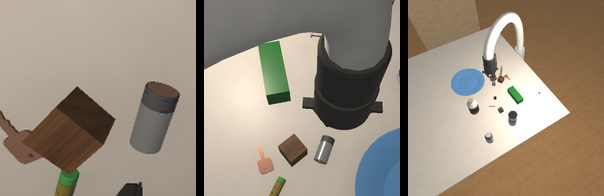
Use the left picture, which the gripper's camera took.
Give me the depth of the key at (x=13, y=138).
I'd estimate 0.239 m.
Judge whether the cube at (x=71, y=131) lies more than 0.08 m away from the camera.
yes
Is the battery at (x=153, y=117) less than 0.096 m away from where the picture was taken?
no
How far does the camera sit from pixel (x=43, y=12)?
About 0.193 m.
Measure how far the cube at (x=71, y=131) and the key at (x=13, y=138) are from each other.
0.080 m
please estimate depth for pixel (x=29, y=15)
About 0.197 m from the camera.
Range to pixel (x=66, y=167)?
The camera is 0.192 m from pixel (x=66, y=167).
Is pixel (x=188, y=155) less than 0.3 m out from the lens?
yes
